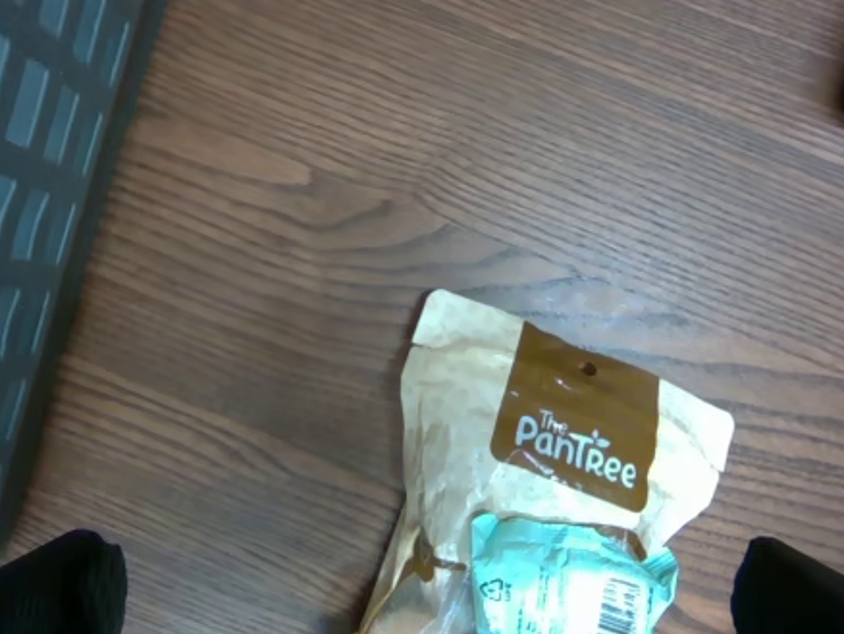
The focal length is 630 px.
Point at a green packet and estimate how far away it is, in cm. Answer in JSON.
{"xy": [571, 600], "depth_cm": 23.4}
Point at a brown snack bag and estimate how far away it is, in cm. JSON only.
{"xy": [557, 440], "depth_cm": 25.6}
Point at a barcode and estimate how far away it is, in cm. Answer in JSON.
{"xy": [621, 594], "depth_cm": 23.6}
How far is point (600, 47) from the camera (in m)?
0.285
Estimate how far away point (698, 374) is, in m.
0.289
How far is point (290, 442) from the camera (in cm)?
29.2
